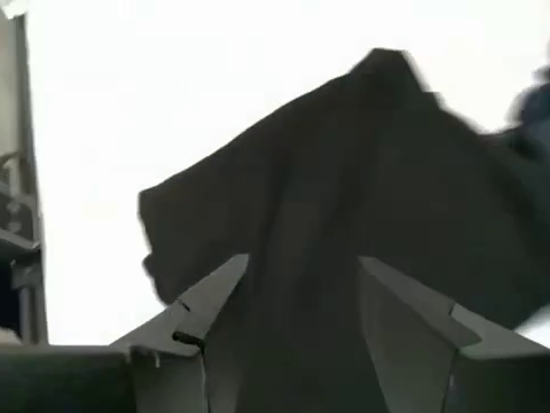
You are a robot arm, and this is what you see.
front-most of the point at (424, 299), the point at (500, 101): The point at (424, 299)
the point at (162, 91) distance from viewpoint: 14.2 inches
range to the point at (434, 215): 9.6 inches
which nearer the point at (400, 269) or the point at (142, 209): The point at (400, 269)
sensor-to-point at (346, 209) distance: 10.1 inches
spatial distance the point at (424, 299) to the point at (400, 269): 6.6 inches
